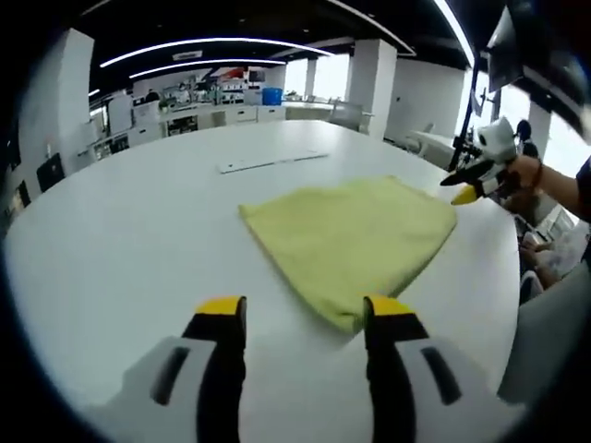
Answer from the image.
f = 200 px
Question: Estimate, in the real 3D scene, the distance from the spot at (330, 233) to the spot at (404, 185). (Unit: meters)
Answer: Looks like 0.269 meters.

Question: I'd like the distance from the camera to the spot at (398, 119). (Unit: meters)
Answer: Its depth is about 3.981 meters.

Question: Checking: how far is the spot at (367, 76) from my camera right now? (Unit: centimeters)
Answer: About 327.2 centimeters from the camera.

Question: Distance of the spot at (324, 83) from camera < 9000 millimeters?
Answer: Yep.

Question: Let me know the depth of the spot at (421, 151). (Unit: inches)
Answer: It's roughly 80.9 inches from the lens.

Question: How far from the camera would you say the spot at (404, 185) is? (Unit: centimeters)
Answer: Its depth is about 40.3 centimeters.

